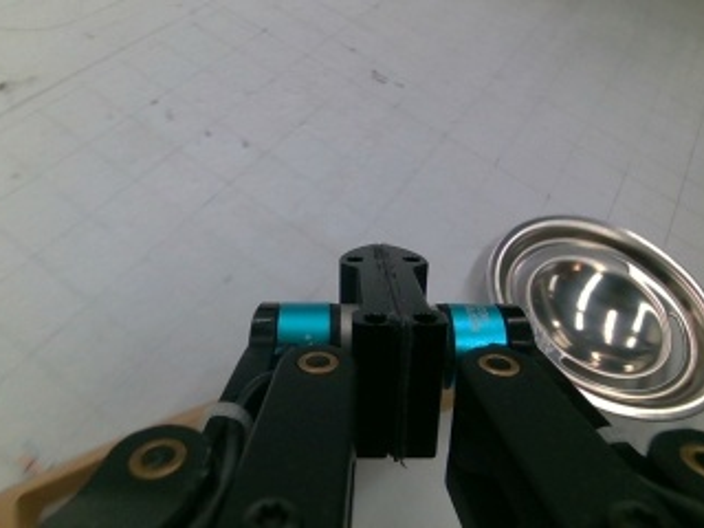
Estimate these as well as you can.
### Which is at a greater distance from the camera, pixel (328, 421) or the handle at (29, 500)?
handle at (29, 500)

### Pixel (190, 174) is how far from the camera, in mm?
163

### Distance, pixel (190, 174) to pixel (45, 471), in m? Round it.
0.10

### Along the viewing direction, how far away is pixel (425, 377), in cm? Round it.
7

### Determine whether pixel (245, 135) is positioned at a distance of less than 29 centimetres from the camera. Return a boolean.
true

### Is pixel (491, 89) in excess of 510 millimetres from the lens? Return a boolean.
false

